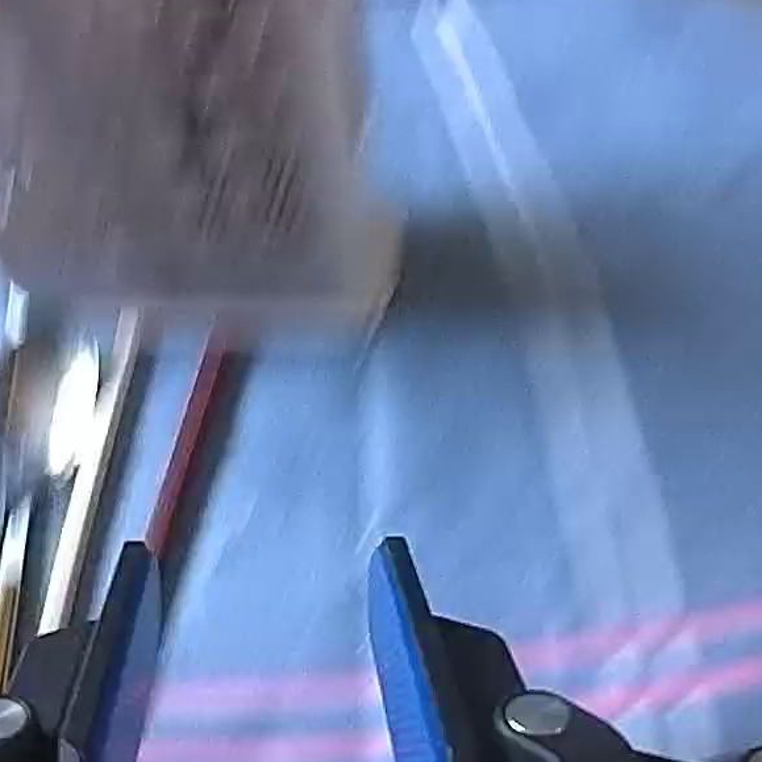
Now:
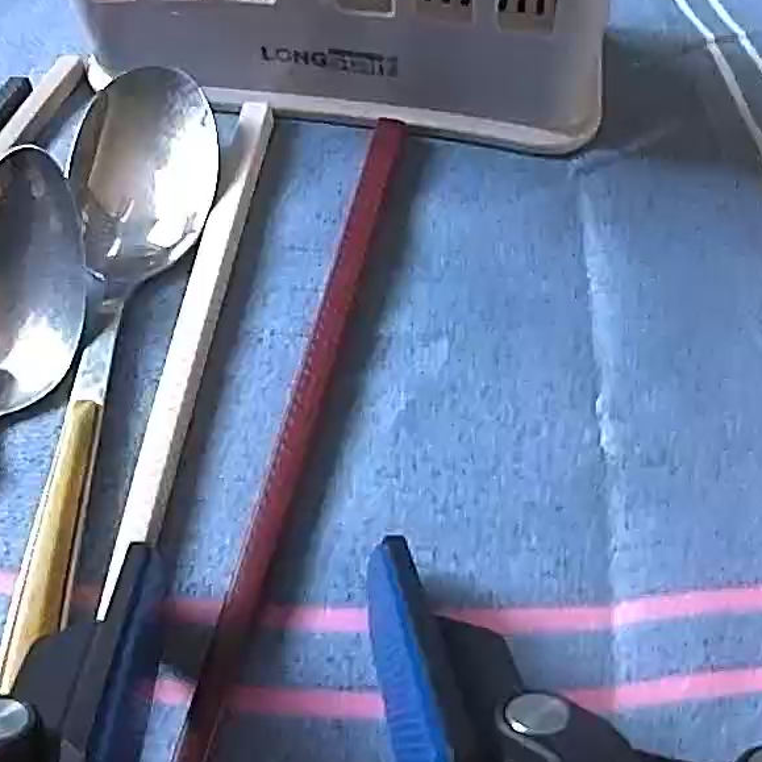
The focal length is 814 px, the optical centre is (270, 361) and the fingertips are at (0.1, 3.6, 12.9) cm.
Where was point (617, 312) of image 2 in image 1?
[393, 453]
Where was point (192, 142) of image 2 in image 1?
[77, 372]
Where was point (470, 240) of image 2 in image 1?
[278, 418]
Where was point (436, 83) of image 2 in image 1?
[249, 292]
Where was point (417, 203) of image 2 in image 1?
[241, 392]
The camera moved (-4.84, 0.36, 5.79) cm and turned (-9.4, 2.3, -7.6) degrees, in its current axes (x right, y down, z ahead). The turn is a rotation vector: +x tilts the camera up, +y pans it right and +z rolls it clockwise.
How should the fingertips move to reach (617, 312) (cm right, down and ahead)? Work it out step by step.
Same point in image 1: (393, 453)
Lens distortion: too large to triangulate
Depth by eye ≈ 15.6 cm
Right of the camera ≈ 7.1 cm
Down from the camera ≈ -1.0 cm
Offset = (right, down, depth) − fingertips = (7.1, -1.0, 15.6) − (0.1, 3.6, 12.9) = (7.0, -4.6, 2.7) cm
Would the fingertips close on that exact spot? no
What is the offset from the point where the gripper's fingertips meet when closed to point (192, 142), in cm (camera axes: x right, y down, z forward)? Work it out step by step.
Same point in image 1: (77, 372)
Lens distortion: small
Corrected for the turn = (77, 372) rotated by (9.4, -2.3, 7.6) degrees = (48, 209)
Parallax in x = 48 − 192 = -144 px
Pixels from centre = 48 − 270 = -222 px
Depth = (focal length × move right − pixels from centre × move ahead) / parallax = (814 × (-4.84) − (-222) × 5.79) / (-144) = (-3939.76 − (-1285.38)) / (-144) = -2654.38 / (-144) = 18.4 cm
Right of the camera ≈ -1.8 cm
Down from the camera ≈ -5.1 cm
Offset = (right, down, depth) − fingertips = (-1.8, -5.1, 18.4) − (0.1, 3.6, 12.9) = (-1.9, -8.7, 5.5) cm
Would the fingertips close on that exact spot? no
